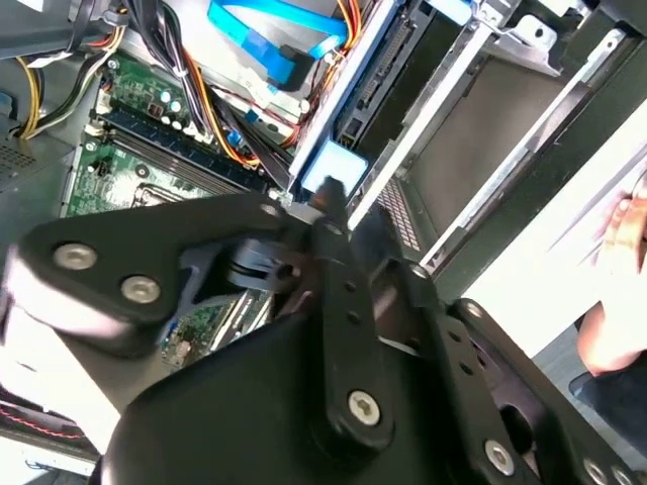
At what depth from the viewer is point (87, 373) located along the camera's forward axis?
6.3 centimetres

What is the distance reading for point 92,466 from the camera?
29.0cm

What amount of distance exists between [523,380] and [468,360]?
0.023m

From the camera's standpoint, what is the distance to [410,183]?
0.328 m

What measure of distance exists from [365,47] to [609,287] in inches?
13.96

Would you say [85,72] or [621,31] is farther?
[85,72]

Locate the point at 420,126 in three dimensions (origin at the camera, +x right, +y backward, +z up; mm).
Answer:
(44, -179, 50)

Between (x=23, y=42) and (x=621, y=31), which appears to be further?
(x=23, y=42)

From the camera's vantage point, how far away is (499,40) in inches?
7.63

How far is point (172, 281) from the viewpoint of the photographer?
0.075 m

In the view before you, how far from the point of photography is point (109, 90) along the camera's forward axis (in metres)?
0.305

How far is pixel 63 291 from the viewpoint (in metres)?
0.063

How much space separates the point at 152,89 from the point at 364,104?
0.668 ft

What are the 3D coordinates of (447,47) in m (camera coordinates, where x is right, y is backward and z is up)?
(0.052, -0.165, 0.079)

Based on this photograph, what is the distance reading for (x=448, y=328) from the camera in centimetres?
9.7

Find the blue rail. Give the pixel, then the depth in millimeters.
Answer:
[335,165], 186 millimeters

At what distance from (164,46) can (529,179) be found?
216 mm

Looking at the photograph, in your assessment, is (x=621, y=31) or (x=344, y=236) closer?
(x=344, y=236)
